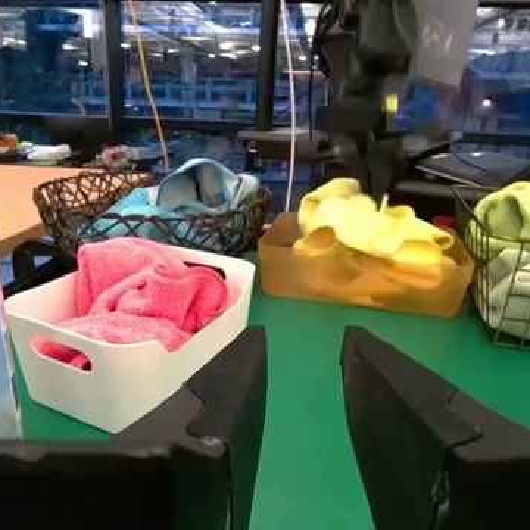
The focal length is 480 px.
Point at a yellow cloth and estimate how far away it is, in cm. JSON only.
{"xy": [376, 248], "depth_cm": 54.0}
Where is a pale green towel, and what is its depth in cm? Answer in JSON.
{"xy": [520, 212], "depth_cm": 50.6}
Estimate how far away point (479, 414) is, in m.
0.067
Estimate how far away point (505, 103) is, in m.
3.082
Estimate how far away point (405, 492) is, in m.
0.075
